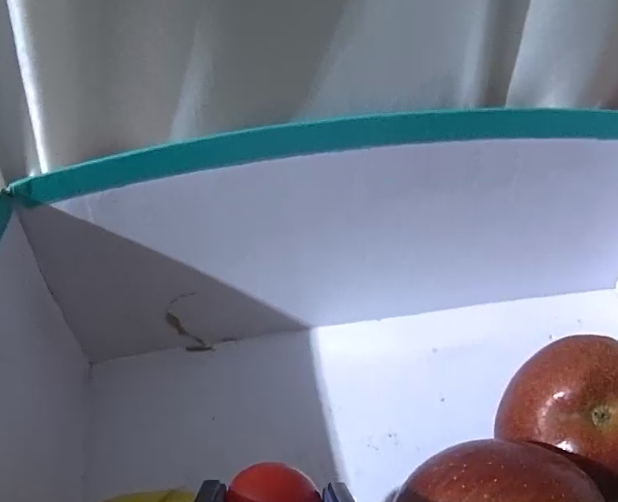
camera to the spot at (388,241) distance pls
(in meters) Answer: It's about 0.251 m away.
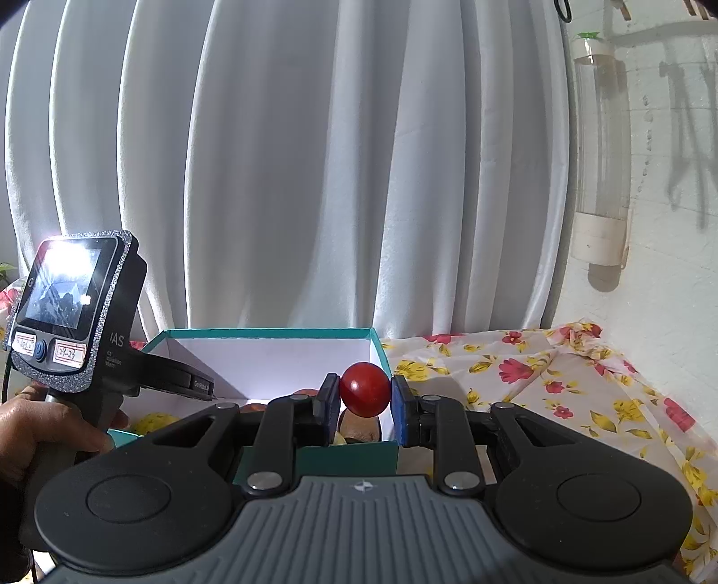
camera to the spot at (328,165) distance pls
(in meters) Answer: It's about 0.517 m away.
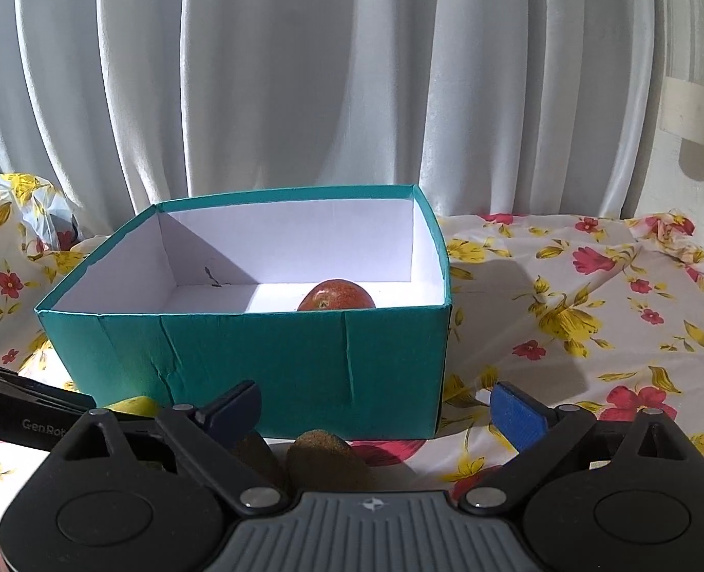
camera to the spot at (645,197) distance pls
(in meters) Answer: It's about 0.508 m away.
